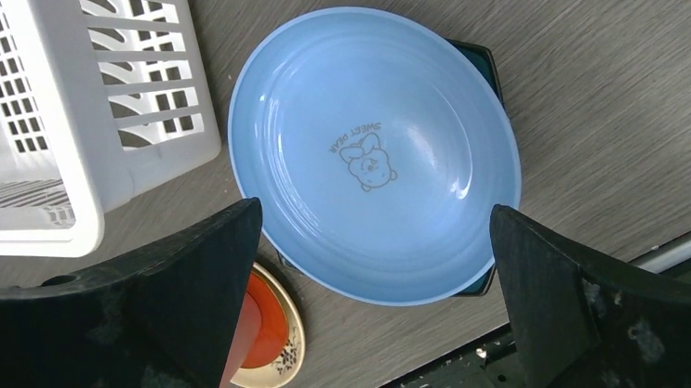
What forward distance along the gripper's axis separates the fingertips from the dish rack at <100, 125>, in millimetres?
approx. 74 mm
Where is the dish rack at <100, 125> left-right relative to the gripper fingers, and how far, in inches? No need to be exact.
left by 6 in
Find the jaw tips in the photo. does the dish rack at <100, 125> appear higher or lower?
higher
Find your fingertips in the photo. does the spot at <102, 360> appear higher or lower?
lower
